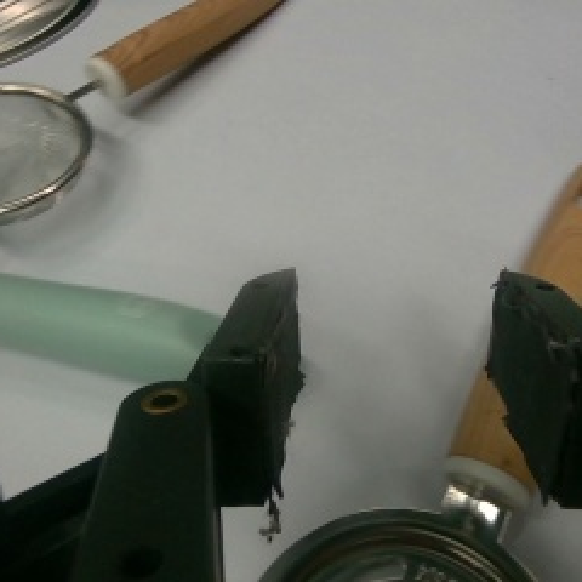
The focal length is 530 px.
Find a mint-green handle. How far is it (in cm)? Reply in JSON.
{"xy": [132, 335], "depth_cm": 15.3}
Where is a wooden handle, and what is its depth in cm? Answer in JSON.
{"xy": [187, 30], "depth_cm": 23.8}
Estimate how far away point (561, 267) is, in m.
0.156
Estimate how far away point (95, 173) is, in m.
0.220
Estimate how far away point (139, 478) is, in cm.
5.5
